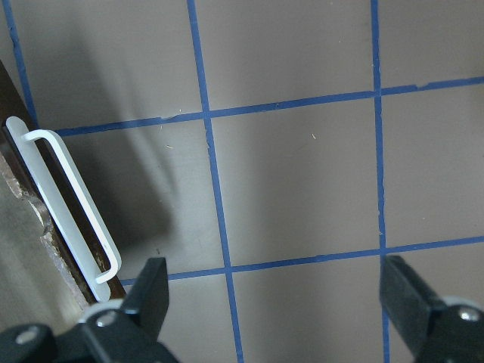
Q: pointing at the white handle @ (24,138): required horizontal and vertical move
A: I'd say 230 mm to the left and 41 mm up.
Q: How much does the wrist need to advance for the fingertips to be even with the white handle @ (24,138)?
A: 185 mm in the pointing direction.
